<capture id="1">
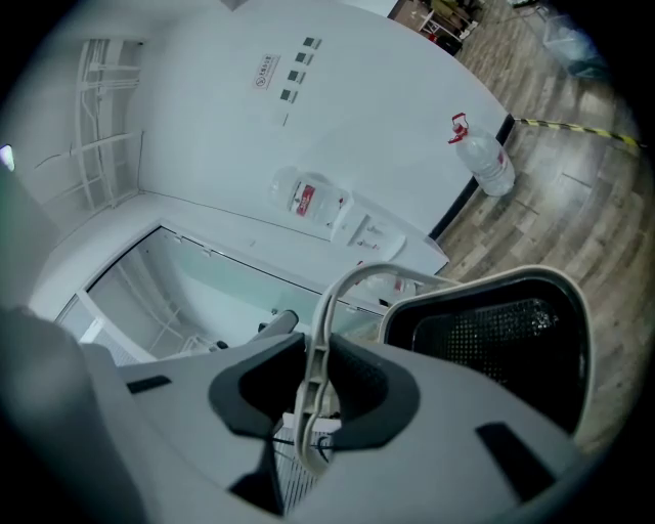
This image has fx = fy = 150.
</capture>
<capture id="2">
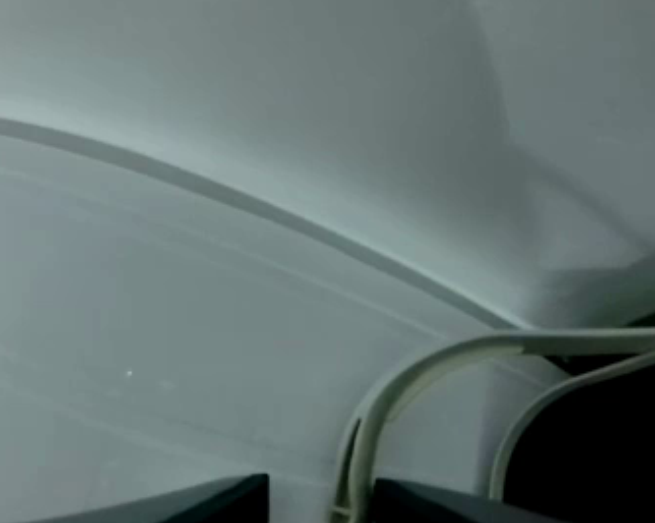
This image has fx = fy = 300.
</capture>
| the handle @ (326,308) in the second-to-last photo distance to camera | 11 centimeters. |
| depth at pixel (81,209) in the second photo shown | 13 centimeters. |
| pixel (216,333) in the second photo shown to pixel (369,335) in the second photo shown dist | 8 centimeters. |
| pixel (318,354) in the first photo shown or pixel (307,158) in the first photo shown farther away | Pixel (307,158) in the first photo shown. |
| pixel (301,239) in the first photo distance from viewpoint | 122 centimeters. |
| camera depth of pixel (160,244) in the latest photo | 14 centimeters. |
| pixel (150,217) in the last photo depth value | 14 centimeters. |
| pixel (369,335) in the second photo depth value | 16 centimeters. |
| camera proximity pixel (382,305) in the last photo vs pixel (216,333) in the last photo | Pixel (216,333) in the last photo. |
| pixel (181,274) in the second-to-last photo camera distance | 160 centimeters. |
